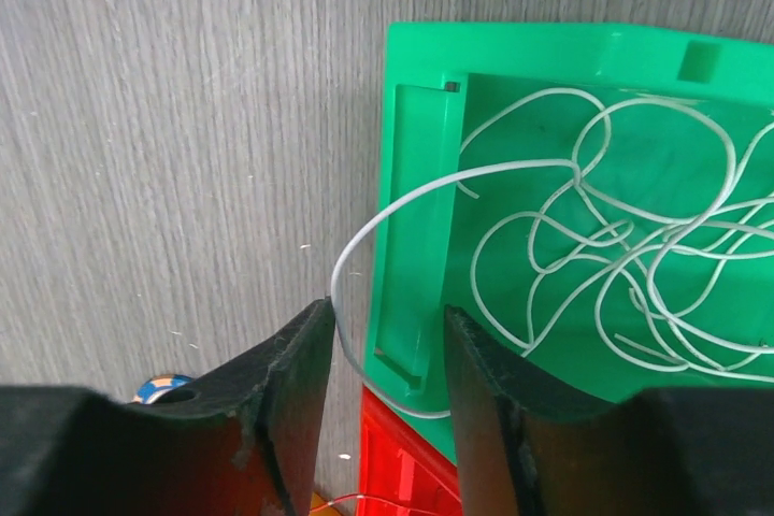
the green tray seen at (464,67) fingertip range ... 3.0 inches
